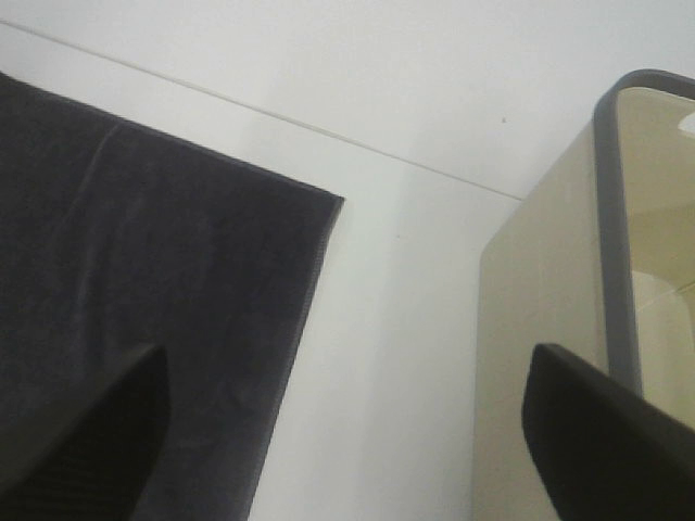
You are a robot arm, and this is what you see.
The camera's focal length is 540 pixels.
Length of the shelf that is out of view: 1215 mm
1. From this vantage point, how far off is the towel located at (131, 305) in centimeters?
41
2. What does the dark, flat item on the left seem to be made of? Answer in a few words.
Soft fabric
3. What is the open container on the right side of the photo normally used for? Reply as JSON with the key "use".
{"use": "holding or storing items"}
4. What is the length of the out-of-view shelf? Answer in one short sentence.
The shelf is 1215 mm long.
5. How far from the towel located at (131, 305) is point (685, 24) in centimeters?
76
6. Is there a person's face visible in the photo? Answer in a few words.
No, there isn't.
